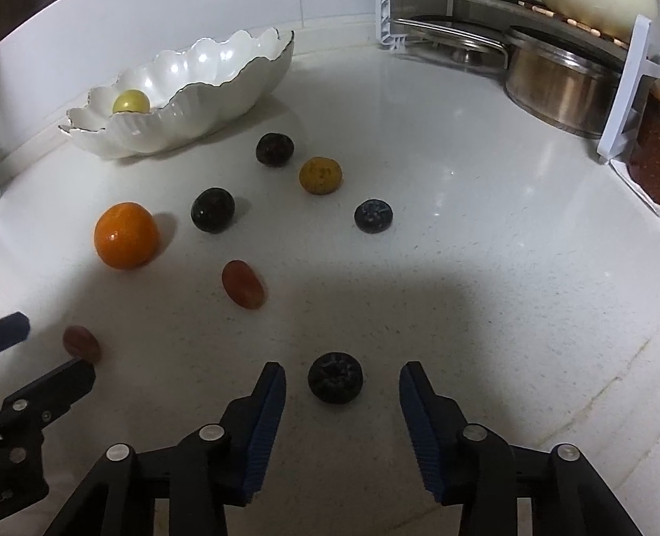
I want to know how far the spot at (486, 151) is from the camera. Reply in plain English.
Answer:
Seen from the camera, the spot at (486, 151) lies at a depth of 247 mm.
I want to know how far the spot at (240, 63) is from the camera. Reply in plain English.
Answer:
Seen from the camera, the spot at (240, 63) lies at a depth of 371 mm.
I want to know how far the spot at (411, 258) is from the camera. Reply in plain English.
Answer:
Seen from the camera, the spot at (411, 258) lies at a depth of 179 mm.
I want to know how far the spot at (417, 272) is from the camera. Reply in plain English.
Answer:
Seen from the camera, the spot at (417, 272) lies at a depth of 173 mm.
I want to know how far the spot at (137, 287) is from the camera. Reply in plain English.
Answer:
Seen from the camera, the spot at (137, 287) lies at a depth of 181 mm.
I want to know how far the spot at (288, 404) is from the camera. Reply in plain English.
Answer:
Seen from the camera, the spot at (288, 404) lies at a depth of 134 mm.
